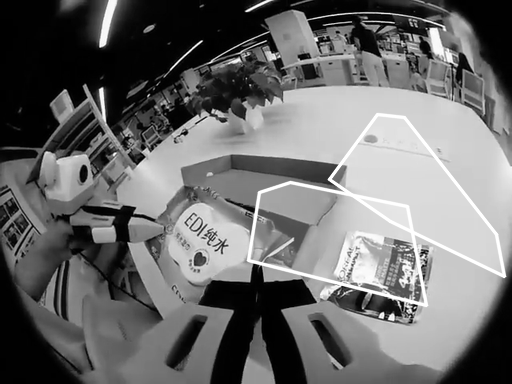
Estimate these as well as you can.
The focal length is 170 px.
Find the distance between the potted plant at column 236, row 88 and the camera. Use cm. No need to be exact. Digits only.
49
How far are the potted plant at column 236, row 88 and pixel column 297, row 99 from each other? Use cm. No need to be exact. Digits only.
39
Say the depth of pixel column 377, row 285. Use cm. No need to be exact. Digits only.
15
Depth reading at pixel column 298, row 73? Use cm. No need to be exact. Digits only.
369
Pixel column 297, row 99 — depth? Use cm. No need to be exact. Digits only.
75
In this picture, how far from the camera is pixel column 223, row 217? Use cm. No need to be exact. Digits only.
17
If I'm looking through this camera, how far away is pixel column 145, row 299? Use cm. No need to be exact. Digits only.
106
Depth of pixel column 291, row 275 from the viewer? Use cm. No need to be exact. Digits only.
9
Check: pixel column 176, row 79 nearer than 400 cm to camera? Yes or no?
no
